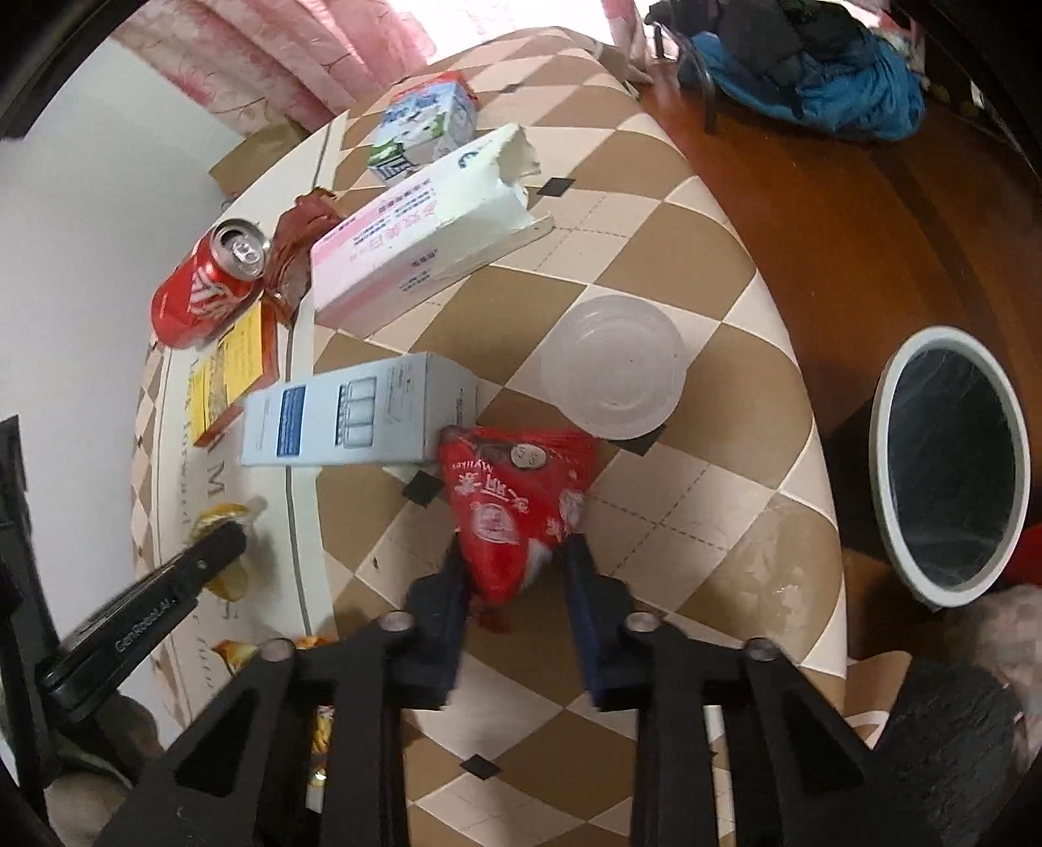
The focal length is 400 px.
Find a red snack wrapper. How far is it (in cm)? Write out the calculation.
Position in the image: (513, 509)
Edges: (514, 599), (517, 431)
Size in pixels = sqrt((517 - 514)**2 + (599 - 431)**2) = 168 px
Physical size ~ 4.6 cm
Distance from the camera = focal length * physical size / size in pixels = 400 * 4.6 / 168 = 11.0 cm
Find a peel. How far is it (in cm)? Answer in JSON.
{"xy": [226, 515], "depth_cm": 16.0}
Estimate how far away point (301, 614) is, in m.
0.16
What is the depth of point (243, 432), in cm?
14.8
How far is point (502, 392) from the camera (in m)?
0.14
